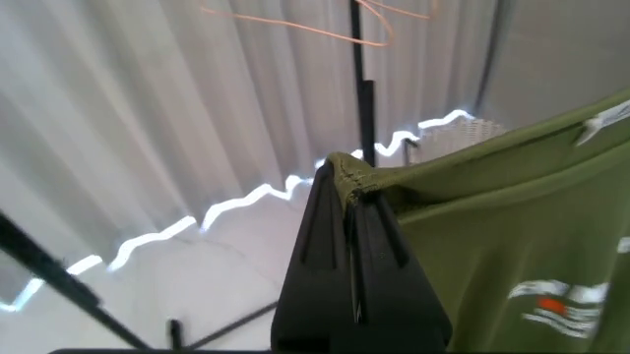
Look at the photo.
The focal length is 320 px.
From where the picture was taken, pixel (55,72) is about 96.9 cm away.
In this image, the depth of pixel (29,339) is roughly 117.8 cm.
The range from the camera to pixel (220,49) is 113.4 cm.
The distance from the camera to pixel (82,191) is 122.3 cm.
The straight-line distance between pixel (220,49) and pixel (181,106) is 25.9 cm.
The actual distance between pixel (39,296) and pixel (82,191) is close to 51.6 cm.
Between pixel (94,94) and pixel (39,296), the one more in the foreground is pixel (94,94).
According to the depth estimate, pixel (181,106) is 119.5 cm from the camera.
